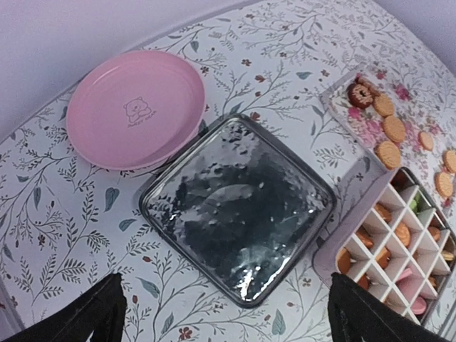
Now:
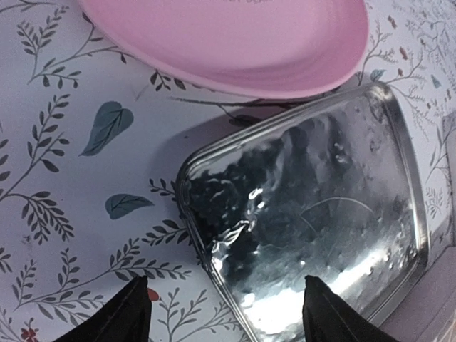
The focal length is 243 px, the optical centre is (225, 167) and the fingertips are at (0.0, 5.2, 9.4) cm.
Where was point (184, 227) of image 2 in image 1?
[150, 225]
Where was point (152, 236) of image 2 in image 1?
[140, 233]
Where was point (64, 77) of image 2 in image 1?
[88, 185]
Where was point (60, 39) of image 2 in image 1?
[79, 171]
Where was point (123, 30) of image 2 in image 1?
[102, 159]
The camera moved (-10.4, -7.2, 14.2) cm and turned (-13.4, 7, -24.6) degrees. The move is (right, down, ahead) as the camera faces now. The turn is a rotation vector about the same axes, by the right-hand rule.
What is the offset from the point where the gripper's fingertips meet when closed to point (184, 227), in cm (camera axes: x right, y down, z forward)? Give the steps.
Same point in image 1: (150, 225)
Lens distortion: small
With the camera's turn undone = (150, 225) rotated by (13.4, -7, 24.6) degrees = (112, 126)
Parallax in y = 126 − 227 = -101 px
Pixels from centre = 126 − 167 = -41 px
Depth = (focal length × move down − pixels from centre × move ahead) ÷ parallax = (243 × (-7.2) − (-41) × 14.2) ÷ (-101) = (-1749.6 − (-582.2)) ÷ (-101) = -1167.4 ÷ (-101) = 11.6 cm
Right of the camera = (x − centre x) × depth ÷ focal length = (184 − 225) × 11.6 ÷ 243 = -2.0 cm
Down from the camera = (y − centre y) × depth ÷ focal length = (227 − 167) × 11.6 ÷ 243 = 2.9 cm
From the fingertips = (right, down, depth) − fingertips = (-2.0, 2.9, 11.6) − (0.0, 5.2, 9.4) = (-2.0, -2.3, 2.2) cm
Would the fingertips close on that exact spot? no
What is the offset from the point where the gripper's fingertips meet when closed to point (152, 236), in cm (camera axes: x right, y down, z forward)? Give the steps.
Same point in image 1: (140, 233)
Lens distortion: small
With the camera's turn undone = (140, 233) rotated by (13.4, -7, 24.6) degrees = (99, 129)
Parallax in y = 129 − 236 = -107 px
Pixels from centre = 129 − 167 = -38 px
Depth = (focal length × move down − pixels from centre × move ahead) ÷ parallax = (243 × (-7.2) − (-38) × 14.2) ÷ (-107) = (-1749.6 − (-539.6)) ÷ (-107) = -1210 ÷ (-107) = 11.3 cm
Right of the camera ≈ -3.6 cm
Down from the camera ≈ 3.4 cm
From the fingertips = (right, down, depth) − fingertips = (-3.6, 3.4, 11.3) − (0.0, 5.2, 9.4) = (-3.6, -1.8, 1.9) cm
Would the fingertips close on that exact spot? no
